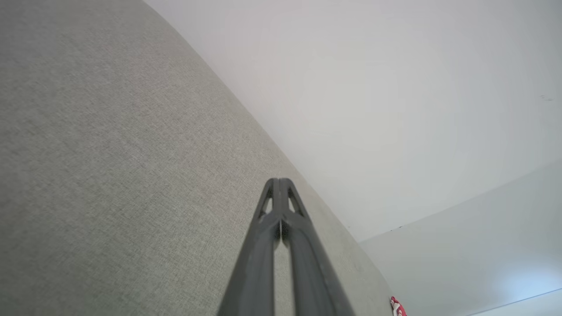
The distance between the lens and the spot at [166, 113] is 247 millimeters.
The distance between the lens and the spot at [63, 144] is 148 millimeters.
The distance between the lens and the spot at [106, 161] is 167 millimeters.
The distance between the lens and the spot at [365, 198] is 761 millimeters.
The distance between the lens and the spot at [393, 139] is 630 millimeters.
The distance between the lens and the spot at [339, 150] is 670 millimeters.
